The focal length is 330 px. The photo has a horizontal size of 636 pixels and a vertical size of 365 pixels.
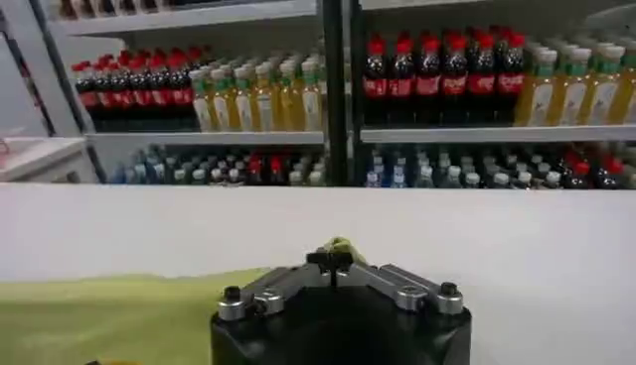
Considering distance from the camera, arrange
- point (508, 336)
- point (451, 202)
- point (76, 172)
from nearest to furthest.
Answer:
point (508, 336)
point (451, 202)
point (76, 172)

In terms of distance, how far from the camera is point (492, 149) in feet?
3.713

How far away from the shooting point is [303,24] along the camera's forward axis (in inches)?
46.15

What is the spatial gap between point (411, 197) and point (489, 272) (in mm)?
167

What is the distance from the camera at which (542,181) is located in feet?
3.155

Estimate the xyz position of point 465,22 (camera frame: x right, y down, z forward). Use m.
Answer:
(0.475, -0.552, 1.080)

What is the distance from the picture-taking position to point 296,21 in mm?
1161

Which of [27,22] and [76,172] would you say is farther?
[27,22]

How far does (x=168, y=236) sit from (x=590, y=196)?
1.889 ft

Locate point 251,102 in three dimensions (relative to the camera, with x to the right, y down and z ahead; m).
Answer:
(-0.218, -0.268, 1.021)

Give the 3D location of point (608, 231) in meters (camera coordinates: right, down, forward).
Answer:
(0.334, 0.050, 0.379)

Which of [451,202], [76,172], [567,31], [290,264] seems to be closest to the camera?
[290,264]

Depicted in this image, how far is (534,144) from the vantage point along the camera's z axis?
1.091 meters

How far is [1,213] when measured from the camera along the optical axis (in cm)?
52.2

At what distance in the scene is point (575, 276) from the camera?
1.053ft

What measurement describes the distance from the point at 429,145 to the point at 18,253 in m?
1.084

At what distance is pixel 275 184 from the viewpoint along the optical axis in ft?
3.649

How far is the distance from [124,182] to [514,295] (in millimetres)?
1286

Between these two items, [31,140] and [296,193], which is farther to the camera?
[31,140]

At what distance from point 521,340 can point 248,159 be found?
3.592ft

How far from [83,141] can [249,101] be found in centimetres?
46.8

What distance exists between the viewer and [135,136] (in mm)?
1105

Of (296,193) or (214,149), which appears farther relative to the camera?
(214,149)
